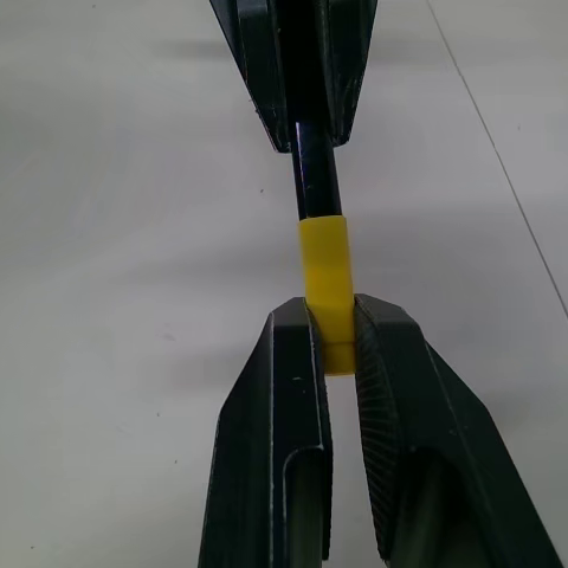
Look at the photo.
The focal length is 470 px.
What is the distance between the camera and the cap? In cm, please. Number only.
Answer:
9.2
